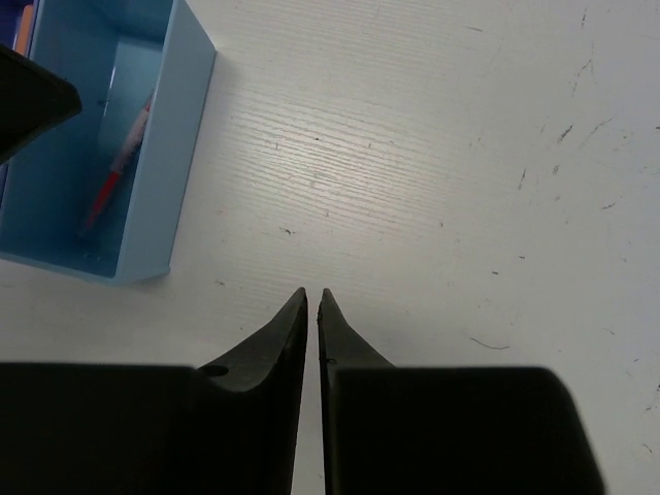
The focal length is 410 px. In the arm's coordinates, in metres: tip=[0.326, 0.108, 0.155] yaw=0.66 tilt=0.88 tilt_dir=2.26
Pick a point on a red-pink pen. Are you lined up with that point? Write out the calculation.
Red-pink pen: pixel (116, 173)
Spot straight below the gripper: (329, 275)
Offset right in the picture ≈ -0.154 m
Offset up in the picture ≈ 0.073 m
Picture right, in the arm's axes = (cos(yaw), sin(yaw)) = (cos(0.66), sin(0.66)) = (0.790, 0.613)
Picture up, in the arm's axes = (-sin(yaw), cos(yaw)) = (-0.613, 0.790)
Move = offset right * picture right + offset up * picture up = -0.154 * (0.790, 0.613) + 0.073 * (-0.613, 0.790) = (-0.166, -0.037) m
Target = tip + move = (0.326, 0.108) + (-0.166, -0.037) = (0.160, 0.071) m
Distance to move = sqrt((-0.166)^2 + (-0.037)^2) = 0.170 m
Lined up (within 0.02 m)? 0.170 >= 0.02, so no
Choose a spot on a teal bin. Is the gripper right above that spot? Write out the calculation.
Teal bin: pixel (165, 186)
Spot straight below the gripper: (329, 275)
Offset right in the picture ≈ -0.104 m
Offset up in the picture ≈ 0.059 m
Picture right, in the arm's axes = (cos(yaw), sin(yaw)) = (cos(0.66), sin(0.66)) = (0.790, 0.613)
Picture up, in the arm's axes = (-sin(yaw), cos(yaw)) = (-0.613, 0.790)
Move = offset right * picture right + offset up * picture up = -0.104 * (0.790, 0.613) + 0.059 * (-0.613, 0.790) = (-0.118, -0.017) m
Target = tip + move = (0.326, 0.108) + (-0.118, -0.017) = (0.208, 0.091) m
Distance to move = sqrt((-0.118)^2 + (-0.017)^2) = 0.119 m
Lined up (within 0.02 m)? 0.119 >= 0.02, so no
